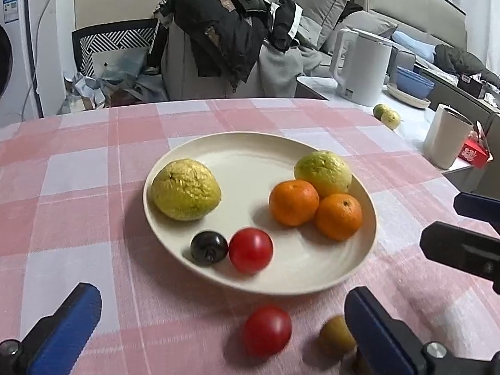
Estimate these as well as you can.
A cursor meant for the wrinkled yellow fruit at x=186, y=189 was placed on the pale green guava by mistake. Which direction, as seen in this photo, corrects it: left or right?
Left.
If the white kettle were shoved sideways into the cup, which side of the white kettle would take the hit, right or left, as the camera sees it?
Right.
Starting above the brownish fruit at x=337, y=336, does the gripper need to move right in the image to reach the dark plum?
No.
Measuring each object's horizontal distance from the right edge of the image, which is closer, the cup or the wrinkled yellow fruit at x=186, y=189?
The cup.
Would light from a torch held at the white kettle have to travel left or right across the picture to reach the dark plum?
Left.
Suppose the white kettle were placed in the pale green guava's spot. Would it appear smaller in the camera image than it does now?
No.
